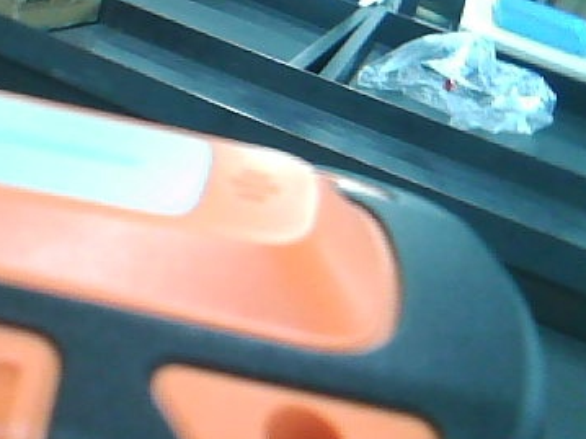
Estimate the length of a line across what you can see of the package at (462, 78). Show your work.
Actual span ≈ 27.3 cm
Endpoints: (395, 51), (552, 116)
Apparent span = sqrt((552 - 395)^2 + (116 - 51)^2) = 170 px
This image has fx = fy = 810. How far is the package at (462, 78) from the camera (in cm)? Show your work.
Distance from the camera = focal length * actual span / apparent span = 810 * 27.3 / 170 = 130.1 cm
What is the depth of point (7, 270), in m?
0.07
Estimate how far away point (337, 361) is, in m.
0.07
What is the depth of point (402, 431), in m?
0.06
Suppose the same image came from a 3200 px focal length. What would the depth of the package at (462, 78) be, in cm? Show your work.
Distance from the camera = focal length * actual span / apparent span = 3200 * 27.3 / 170 = 513.9 cm
